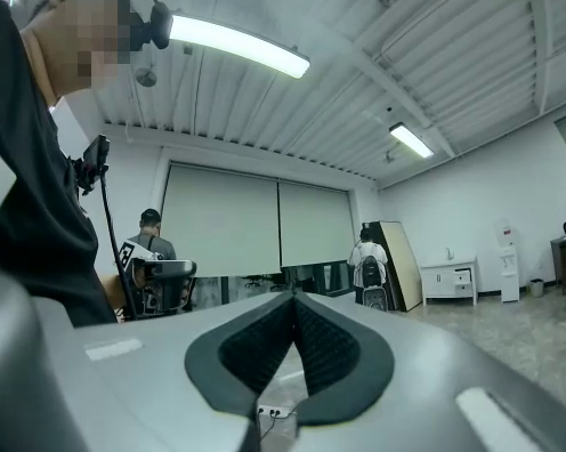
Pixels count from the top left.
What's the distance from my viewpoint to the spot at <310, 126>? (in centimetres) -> around 214.9 cm
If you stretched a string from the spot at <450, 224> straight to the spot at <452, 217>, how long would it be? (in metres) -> around 0.150 m
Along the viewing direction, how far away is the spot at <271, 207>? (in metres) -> around 2.929 m
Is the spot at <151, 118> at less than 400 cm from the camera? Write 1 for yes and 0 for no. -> 1
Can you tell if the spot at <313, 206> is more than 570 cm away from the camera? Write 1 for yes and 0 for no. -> 0
